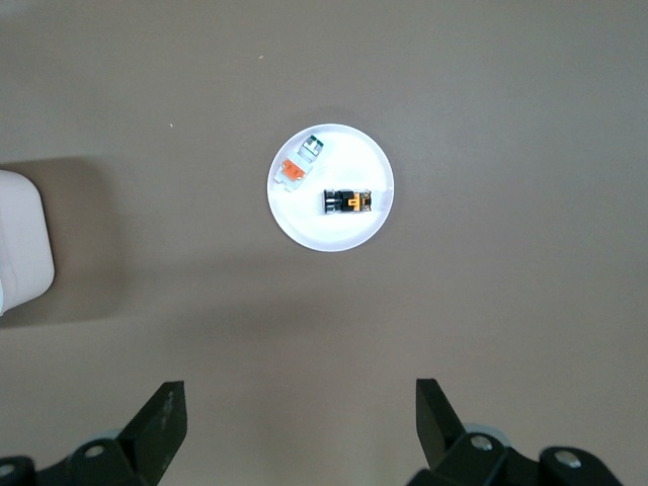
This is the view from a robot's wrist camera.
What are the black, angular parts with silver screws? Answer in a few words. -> The gripper's fingers
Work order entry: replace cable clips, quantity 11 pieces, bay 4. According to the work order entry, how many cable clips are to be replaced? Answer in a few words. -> 11 pieces
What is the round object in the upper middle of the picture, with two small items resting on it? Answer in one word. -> Plate
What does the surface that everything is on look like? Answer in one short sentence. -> It is a plain, smooth, grey-brown surface.
Of the two, the point @ (x=348, y=199) and pixel (x=96, y=460), which one is farther back? -> Of the point @ (x=348, y=199) and pixel (x=96, y=460), the one sitting further away is the point @ (x=348, y=199).
